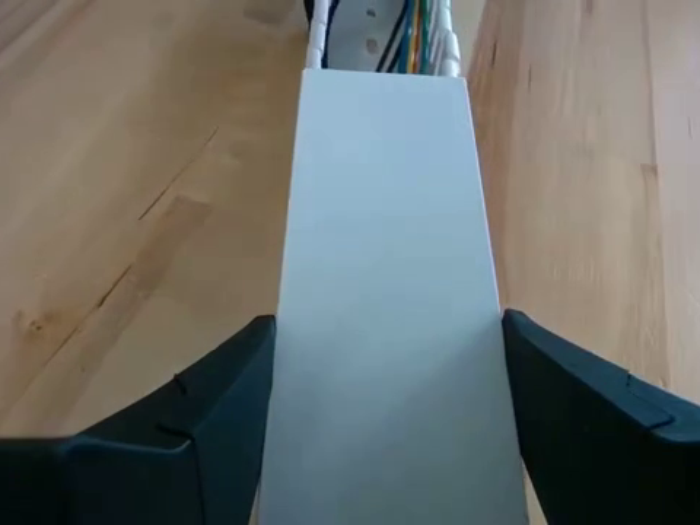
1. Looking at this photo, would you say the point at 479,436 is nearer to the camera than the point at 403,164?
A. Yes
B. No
A
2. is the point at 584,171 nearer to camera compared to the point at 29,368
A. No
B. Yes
A
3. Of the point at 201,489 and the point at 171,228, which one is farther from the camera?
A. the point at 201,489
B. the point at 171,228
B
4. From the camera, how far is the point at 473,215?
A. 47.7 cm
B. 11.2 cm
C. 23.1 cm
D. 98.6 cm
B
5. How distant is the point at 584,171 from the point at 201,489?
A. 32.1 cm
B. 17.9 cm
B
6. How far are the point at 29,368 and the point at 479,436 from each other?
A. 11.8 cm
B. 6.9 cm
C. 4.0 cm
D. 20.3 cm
A
